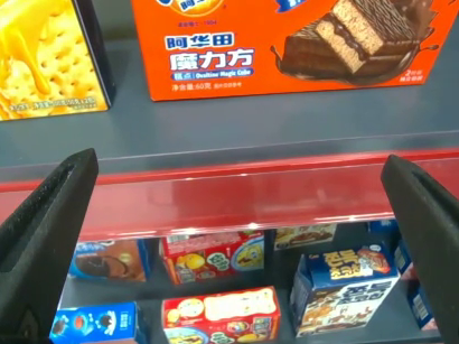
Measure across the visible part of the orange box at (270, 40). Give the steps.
Actual size ≈ 17.0 cm
Endpoints: (139, 40), (443, 40)
Apparent size = 443 - 139 = 304 px
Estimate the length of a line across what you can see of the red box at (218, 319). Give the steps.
Actual size ≈ 13.9 cm
Endpoints: (164, 326), (279, 312)
Apparent size = sqrt((279 - 164)^2 + (326 - 312)^2) = 116 px
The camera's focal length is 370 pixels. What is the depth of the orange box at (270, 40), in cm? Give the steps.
Depth = focal length * actual size / apparent size = 370 * 17.0 / 304 = 20.7 cm
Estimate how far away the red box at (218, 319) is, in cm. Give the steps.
Depth = focal length * actual size / apparent size = 370 * 13.9 / 116 = 44.3 cm
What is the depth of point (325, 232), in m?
0.52
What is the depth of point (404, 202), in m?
0.11
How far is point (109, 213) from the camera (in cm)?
19.7
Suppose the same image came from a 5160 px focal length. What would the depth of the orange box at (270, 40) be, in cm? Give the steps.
Depth = focal length * actual size / apparent size = 5160 * 17.0 / 304 = 288.6 cm
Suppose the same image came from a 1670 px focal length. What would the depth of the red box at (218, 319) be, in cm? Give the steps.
Depth = focal length * actual size / apparent size = 1670 * 13.9 / 116 = 200.1 cm
